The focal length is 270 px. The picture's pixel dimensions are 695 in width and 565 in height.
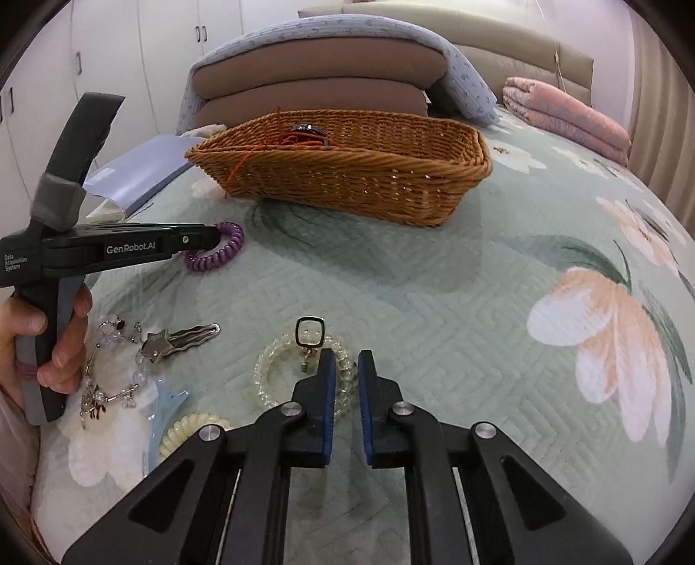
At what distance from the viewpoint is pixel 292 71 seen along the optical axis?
449 mm

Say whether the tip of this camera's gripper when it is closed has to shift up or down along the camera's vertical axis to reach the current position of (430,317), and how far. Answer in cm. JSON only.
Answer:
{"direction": "up", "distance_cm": 2.1}

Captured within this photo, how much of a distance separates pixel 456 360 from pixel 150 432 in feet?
0.564

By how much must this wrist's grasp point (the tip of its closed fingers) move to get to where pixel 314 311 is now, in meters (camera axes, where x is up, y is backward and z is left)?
(0.024, -0.023, 0.020)

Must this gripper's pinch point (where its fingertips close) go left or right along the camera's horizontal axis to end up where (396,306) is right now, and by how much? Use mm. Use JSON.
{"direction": "right", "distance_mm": 28}

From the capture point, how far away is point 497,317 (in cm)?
14.2

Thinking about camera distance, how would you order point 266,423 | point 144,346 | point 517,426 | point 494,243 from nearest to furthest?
1. point 266,423
2. point 517,426
3. point 144,346
4. point 494,243

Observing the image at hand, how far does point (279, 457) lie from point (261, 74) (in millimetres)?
702

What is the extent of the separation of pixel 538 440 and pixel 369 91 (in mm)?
628

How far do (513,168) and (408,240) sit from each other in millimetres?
281

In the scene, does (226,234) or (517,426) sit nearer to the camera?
(517,426)

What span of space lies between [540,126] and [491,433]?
1.233 metres

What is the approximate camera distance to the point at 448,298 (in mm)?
154

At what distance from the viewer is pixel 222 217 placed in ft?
0.768

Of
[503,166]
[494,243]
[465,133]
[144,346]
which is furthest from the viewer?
[503,166]

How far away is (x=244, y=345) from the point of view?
0.453 ft

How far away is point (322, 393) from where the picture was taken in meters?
0.089

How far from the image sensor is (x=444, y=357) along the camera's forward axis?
128mm

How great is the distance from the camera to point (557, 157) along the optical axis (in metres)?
0.426

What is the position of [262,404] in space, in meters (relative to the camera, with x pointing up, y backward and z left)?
(-0.055, -0.115, 0.040)

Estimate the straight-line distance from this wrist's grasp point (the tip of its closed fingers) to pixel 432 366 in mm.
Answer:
42

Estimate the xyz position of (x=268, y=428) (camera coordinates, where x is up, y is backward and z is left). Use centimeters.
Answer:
(-4.0, -6.8, 2.3)

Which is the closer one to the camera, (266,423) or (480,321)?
(266,423)

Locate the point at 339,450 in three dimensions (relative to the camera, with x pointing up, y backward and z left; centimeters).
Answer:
(-6.9, -10.0, 0.3)

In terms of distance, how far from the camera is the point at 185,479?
50mm

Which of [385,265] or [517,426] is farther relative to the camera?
[385,265]

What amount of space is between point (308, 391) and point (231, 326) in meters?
0.080
